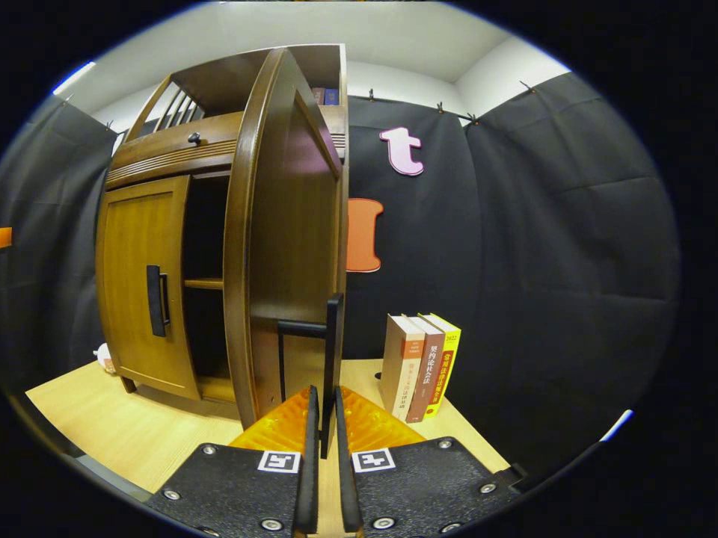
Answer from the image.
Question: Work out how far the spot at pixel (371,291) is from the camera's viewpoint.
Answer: 91.6 cm

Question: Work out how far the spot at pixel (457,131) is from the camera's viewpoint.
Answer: 95.1 cm

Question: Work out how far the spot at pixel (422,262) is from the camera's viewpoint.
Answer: 93.1 cm

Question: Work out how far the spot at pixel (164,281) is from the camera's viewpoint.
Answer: 30.7 cm

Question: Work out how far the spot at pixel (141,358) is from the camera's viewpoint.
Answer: 31.3 cm

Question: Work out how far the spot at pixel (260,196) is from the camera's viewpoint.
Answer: 13.5 cm

